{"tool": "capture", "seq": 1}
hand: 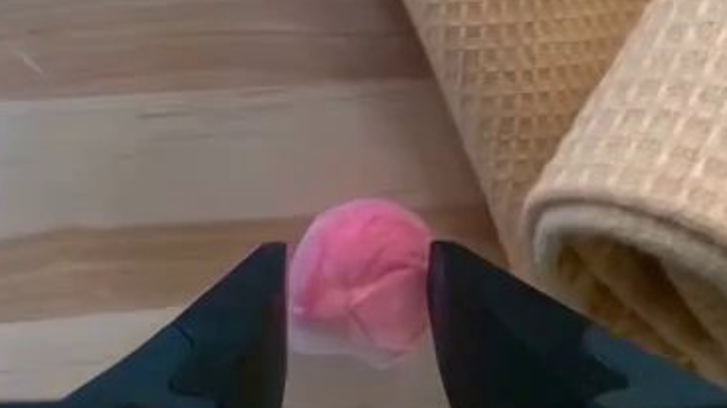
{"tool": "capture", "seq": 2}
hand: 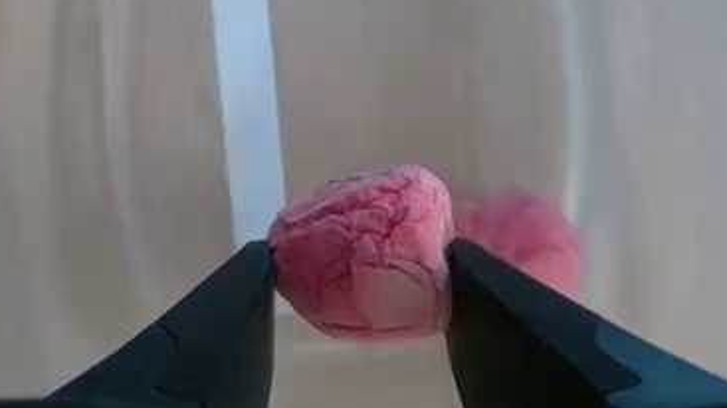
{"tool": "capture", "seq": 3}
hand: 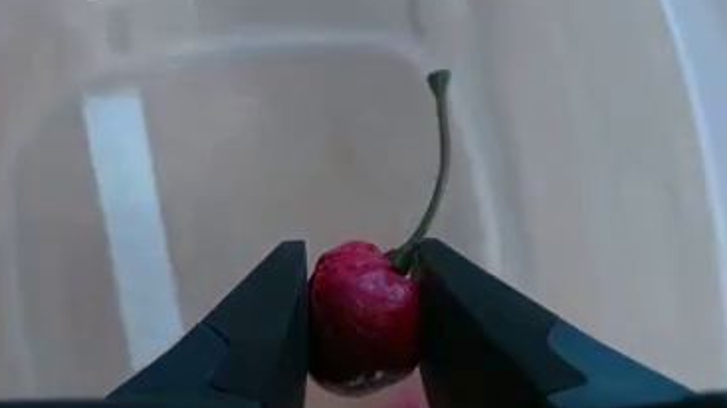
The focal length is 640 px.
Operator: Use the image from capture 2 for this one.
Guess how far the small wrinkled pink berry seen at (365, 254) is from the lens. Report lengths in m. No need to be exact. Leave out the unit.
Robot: 0.10
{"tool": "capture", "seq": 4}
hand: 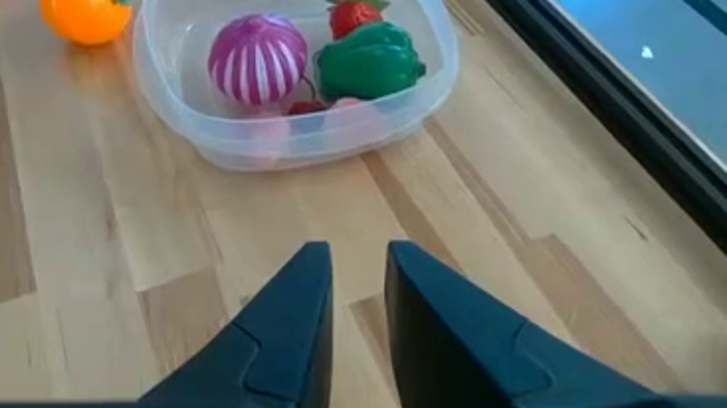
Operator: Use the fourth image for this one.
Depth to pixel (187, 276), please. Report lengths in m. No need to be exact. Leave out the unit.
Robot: 0.31
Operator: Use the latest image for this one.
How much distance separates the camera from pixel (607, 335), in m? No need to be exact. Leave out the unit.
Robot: 0.31
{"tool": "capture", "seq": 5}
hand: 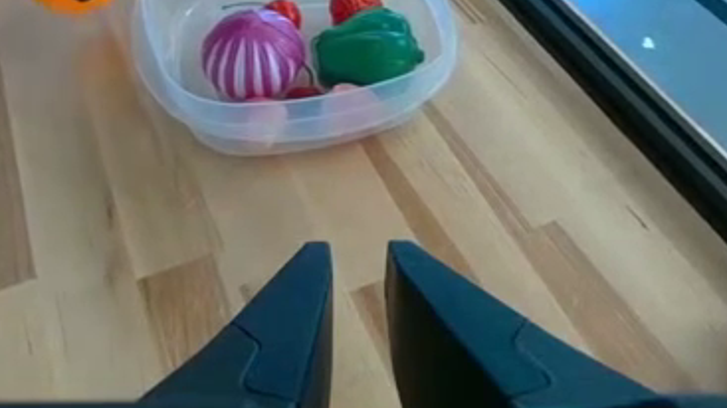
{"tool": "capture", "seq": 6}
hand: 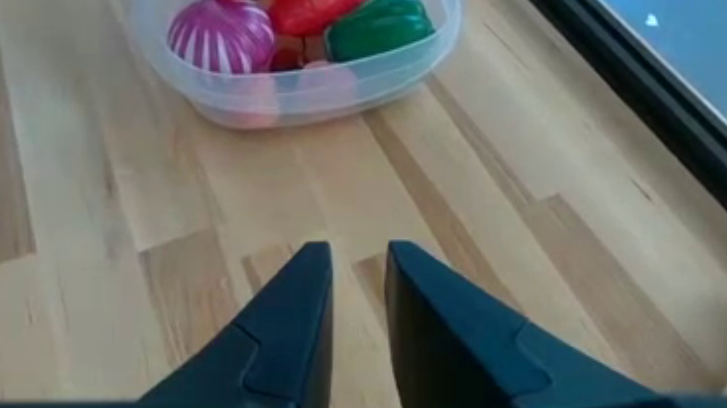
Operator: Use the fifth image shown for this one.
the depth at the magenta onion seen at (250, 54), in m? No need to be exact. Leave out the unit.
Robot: 0.34
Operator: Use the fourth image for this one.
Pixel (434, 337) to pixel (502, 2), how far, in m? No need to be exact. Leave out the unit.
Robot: 0.39
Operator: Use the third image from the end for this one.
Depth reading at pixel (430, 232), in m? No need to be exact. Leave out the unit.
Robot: 0.33
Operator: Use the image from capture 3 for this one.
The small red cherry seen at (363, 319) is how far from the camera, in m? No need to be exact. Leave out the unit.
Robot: 0.10
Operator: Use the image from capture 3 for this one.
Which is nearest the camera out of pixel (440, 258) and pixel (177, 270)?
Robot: pixel (440, 258)
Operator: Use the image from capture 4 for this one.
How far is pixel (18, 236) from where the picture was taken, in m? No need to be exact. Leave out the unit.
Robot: 0.31
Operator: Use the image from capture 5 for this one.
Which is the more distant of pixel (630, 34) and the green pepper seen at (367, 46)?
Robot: pixel (630, 34)
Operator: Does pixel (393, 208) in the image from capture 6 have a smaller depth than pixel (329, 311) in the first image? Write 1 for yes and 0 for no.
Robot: 0
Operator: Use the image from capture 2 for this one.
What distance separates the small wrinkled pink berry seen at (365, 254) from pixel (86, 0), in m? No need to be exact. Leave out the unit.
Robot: 0.09
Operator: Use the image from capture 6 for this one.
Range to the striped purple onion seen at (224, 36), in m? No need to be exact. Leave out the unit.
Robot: 0.33
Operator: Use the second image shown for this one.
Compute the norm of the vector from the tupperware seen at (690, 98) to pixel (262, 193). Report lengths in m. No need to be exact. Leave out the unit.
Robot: 0.10
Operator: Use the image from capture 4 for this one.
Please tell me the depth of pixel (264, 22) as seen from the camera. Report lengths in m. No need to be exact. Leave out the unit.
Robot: 0.35
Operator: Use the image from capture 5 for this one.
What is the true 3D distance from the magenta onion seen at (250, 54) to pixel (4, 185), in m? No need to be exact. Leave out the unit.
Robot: 0.15
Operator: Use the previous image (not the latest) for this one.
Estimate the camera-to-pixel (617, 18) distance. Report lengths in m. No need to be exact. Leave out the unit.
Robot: 1.85
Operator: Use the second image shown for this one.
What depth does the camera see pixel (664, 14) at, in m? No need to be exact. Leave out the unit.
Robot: 0.15
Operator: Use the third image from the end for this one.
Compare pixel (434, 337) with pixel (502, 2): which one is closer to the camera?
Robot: pixel (434, 337)
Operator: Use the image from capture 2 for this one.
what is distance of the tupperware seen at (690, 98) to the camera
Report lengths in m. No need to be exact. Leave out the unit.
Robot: 0.16
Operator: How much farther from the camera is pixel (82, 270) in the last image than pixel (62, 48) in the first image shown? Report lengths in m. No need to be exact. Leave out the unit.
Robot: 0.17
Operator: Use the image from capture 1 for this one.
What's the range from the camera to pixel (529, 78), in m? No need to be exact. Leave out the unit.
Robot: 0.12
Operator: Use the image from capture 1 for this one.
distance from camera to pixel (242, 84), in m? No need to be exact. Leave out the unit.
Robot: 0.13
